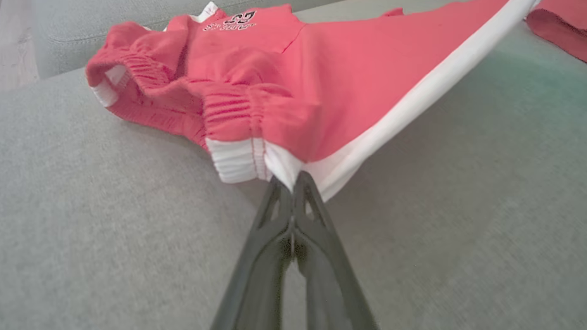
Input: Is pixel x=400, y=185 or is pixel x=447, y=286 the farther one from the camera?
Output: Pixel x=400, y=185
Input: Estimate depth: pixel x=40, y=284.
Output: 14.7 cm
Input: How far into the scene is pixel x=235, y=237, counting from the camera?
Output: 16.4 cm
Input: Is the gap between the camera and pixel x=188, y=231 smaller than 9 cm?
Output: No
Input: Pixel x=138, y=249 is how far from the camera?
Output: 15.9 cm
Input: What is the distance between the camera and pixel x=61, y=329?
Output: 13.5 cm
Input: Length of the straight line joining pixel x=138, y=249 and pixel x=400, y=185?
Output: 15.0 cm
